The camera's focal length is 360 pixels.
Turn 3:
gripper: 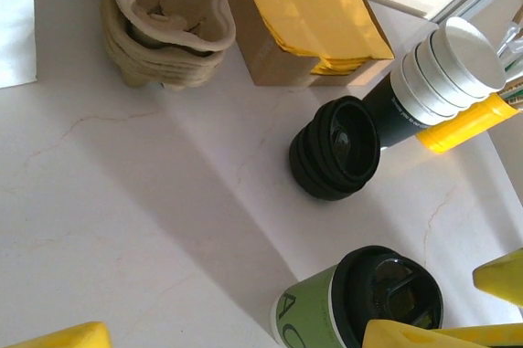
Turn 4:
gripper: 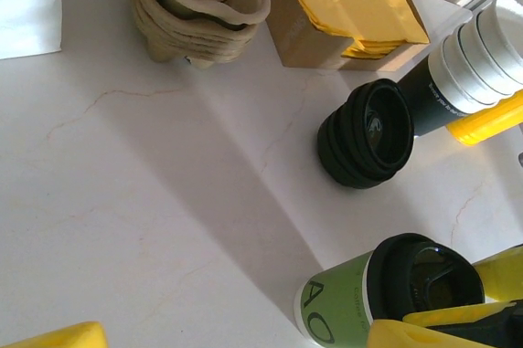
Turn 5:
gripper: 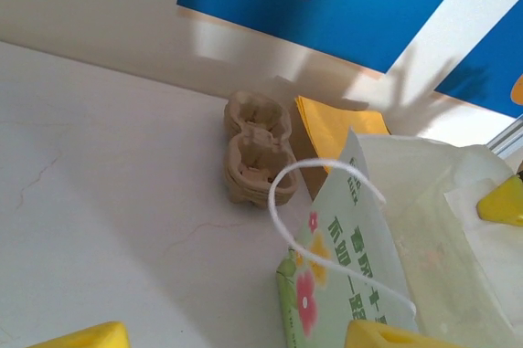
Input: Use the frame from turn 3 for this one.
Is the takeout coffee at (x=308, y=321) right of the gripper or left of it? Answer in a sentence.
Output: With respect to the fingers, the takeout coffee at (x=308, y=321) is located on the right.
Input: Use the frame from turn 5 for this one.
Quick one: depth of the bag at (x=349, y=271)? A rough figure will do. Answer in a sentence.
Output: The scene depth at the bag at (x=349, y=271) is 268 mm.
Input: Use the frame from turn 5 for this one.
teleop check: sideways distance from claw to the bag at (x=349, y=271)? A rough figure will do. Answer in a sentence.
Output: The side offset from the fingertips to the bag at (x=349, y=271) works out to 86 mm right.
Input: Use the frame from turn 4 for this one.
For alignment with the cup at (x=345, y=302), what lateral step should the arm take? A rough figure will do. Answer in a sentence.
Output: The sideways correction needed to align the end effector with the cup at (x=345, y=302) is 74 mm right.
